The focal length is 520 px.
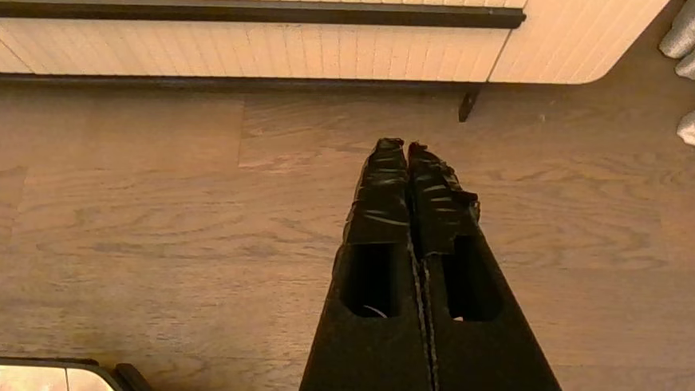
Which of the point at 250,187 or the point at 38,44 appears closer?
the point at 38,44

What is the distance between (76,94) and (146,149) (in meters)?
0.160

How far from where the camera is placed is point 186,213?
2.424 ft

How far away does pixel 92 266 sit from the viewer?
28.14 inches

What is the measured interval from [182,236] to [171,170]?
0.106 metres

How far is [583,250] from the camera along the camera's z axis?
712 mm

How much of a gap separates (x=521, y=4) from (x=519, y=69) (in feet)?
0.422

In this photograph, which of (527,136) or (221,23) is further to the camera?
(527,136)

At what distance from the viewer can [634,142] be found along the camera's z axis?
768 millimetres

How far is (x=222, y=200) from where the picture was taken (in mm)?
745

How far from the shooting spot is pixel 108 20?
56.1 cm

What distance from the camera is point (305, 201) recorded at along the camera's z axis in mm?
743

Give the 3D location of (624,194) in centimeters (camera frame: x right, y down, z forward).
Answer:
(40.5, -0.2, 74.0)

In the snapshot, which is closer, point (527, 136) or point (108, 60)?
point (108, 60)

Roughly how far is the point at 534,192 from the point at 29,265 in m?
0.721

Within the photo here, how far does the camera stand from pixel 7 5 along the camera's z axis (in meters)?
0.514

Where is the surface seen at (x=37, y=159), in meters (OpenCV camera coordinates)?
(-0.466, -0.054, 0.772)

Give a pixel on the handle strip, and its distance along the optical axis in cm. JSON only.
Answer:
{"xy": [231, 9], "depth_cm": 51.9}
